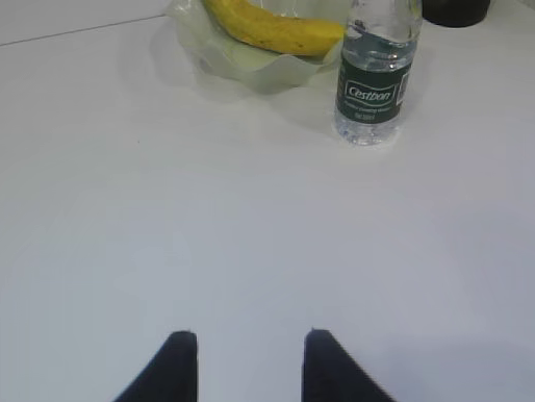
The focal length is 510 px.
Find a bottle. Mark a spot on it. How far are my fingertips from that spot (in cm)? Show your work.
Where the fingertips would meet: pixel (249, 367), depth ≈ 12.0 cm
Bottle: pixel (383, 26), depth ≈ 39.6 cm
Ahead = object depth - fingertip depth = 39.6 - 12.0 = 27.6 cm
Right of the fingertips ≈ 10.8 cm
Down from the fingertips ≈ -19.0 cm
Straight-line distance = √(ahead² + right² + down²) = √(27.6² + 10.8² + (-19.0)²) = 35.2 cm
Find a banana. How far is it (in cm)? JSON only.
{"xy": [250, 23], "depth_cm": 57.6}
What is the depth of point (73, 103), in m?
0.551
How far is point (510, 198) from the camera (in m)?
0.431
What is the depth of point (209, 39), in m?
0.594
